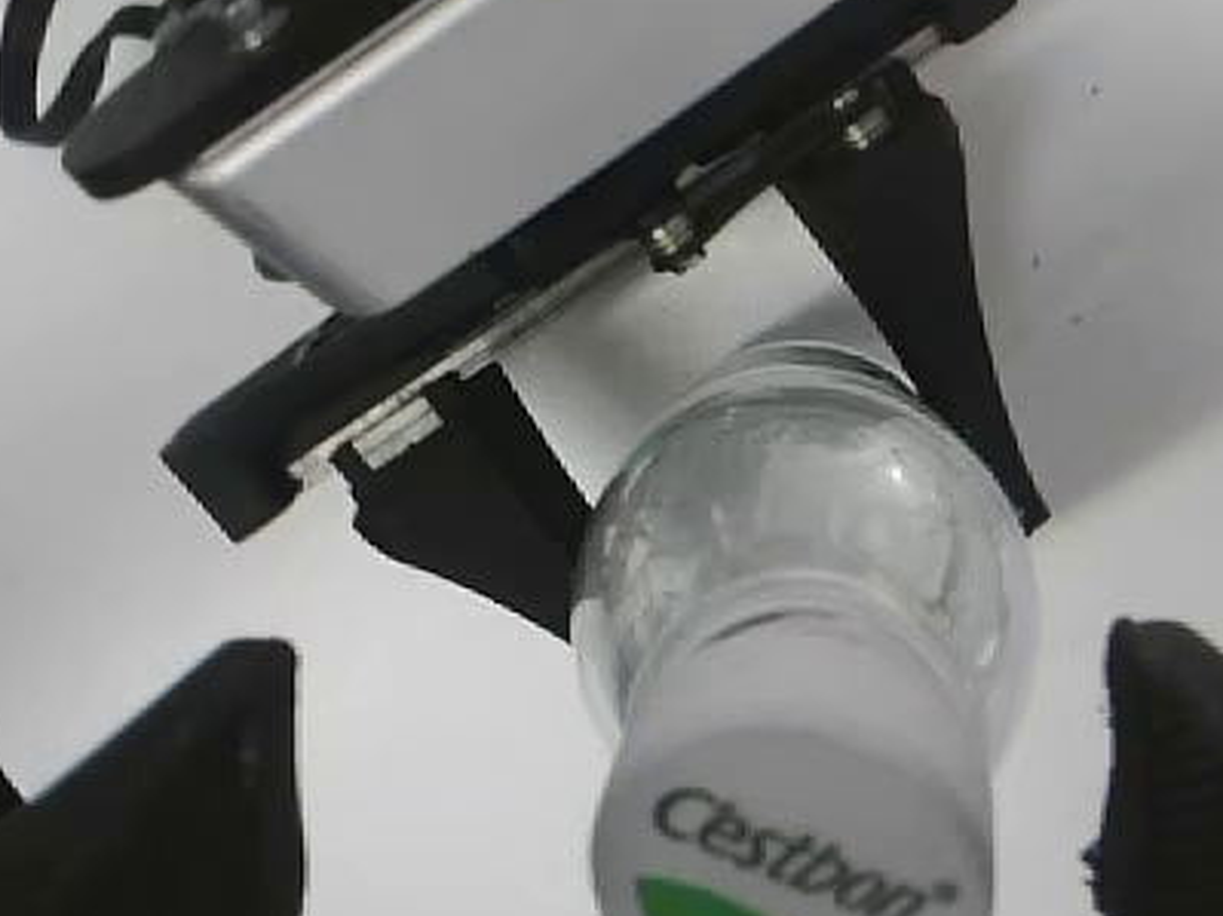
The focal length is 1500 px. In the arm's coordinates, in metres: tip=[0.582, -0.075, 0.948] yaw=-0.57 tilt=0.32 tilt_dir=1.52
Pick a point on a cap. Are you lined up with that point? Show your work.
Cap: at (786, 908)
Where the gripper would land: (703, 751)
Offset right in the picture ≈ 0.007 m
Offset up in the picture ≈ -0.010 m
Picture right, in the arm's axes = (cos(yaw), sin(yaw)) = (cos(-0.57), sin(-0.57)) = (0.842, -0.540)
Picture up, in the arm's axes = (-sin(yaw), cos(yaw)) = (0.540, 0.842)
Move = offset right × picture right + offset up × picture up = 0.007 × (0.842, -0.540) + (-0.010) × (0.540, 0.842) = (0.000, -0.012) m
New position = tip + move = (0.582, -0.075) + (0.000, -0.012) = (0.582, -0.087) m
Length of the move = √(0.000² + (-0.012)²) = 0.012 m
Lined up (within 0.02 m)? 0.012 < 0.02, so yes
